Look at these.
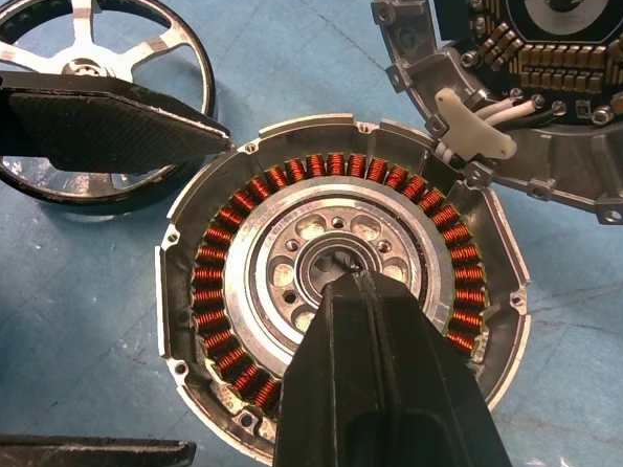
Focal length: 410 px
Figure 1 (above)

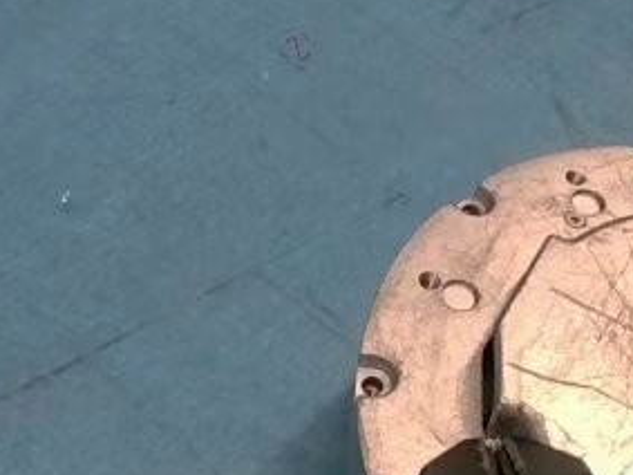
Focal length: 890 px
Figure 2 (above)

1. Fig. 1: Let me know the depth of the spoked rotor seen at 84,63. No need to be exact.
0.14 m
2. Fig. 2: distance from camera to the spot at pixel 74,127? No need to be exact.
0.19 m
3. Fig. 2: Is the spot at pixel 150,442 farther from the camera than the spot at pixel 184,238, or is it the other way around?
the spot at pixel 184,238
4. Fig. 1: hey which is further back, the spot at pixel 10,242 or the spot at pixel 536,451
the spot at pixel 10,242
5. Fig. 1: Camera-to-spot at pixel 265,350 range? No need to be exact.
0.11 m
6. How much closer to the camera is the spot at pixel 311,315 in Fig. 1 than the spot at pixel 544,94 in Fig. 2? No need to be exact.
0.08 m
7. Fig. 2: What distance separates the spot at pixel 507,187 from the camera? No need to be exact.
0.13 m
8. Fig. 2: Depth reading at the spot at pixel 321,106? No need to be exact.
0.19 m
